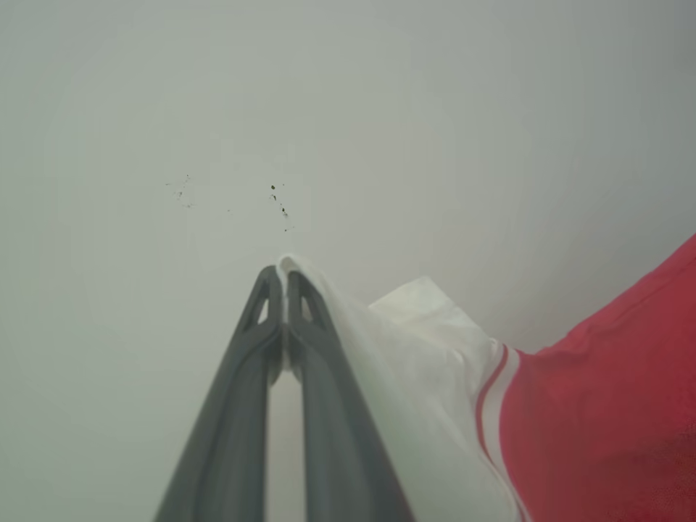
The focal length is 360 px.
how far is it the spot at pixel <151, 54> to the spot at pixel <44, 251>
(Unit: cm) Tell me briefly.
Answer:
Around 26.6 centimetres, point to point.
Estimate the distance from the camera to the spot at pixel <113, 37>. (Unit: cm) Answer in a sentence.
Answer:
I'd say 36.9 centimetres.
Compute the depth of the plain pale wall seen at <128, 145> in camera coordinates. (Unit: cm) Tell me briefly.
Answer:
Around 38.8 centimetres.
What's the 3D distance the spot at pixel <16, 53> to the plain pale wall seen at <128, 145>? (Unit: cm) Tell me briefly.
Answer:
Roughly 16.4 centimetres in a straight line.
